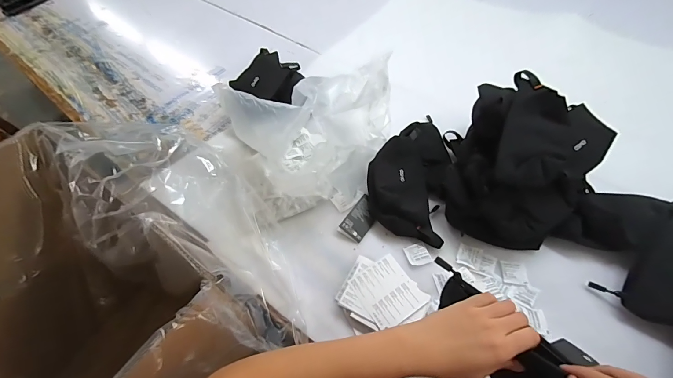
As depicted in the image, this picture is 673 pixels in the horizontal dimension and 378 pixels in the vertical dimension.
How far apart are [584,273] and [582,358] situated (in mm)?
150

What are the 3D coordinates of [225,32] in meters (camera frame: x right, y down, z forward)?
(-0.443, -0.624, 1.314)

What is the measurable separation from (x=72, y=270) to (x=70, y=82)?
2.221 ft

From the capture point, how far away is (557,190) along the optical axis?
555 millimetres

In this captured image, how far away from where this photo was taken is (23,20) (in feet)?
4.259

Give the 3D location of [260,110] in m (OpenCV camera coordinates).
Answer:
(-0.146, -0.151, 0.632)

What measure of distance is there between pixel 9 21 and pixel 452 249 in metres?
1.834

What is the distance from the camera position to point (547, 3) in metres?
0.981

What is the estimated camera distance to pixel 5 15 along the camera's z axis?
1336 mm

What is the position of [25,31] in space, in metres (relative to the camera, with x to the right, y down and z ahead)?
(-1.171, -0.594, 1.240)

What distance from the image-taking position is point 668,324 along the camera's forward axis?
19.01 inches

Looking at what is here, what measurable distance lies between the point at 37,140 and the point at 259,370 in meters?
0.595

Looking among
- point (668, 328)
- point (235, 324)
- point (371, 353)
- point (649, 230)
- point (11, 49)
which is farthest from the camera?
point (11, 49)

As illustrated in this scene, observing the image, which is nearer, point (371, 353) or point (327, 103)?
point (371, 353)

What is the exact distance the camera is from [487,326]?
13.61 inches

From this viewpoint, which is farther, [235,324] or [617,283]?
[617,283]

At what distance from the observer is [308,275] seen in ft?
1.934

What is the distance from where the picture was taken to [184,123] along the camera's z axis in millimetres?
849

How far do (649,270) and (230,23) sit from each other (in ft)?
4.731

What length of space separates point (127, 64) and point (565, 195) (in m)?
1.231

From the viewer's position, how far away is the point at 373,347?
0.353 metres

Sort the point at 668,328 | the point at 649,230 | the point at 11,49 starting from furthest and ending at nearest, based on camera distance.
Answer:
1. the point at 11,49
2. the point at 649,230
3. the point at 668,328

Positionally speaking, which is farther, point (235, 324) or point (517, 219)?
point (517, 219)
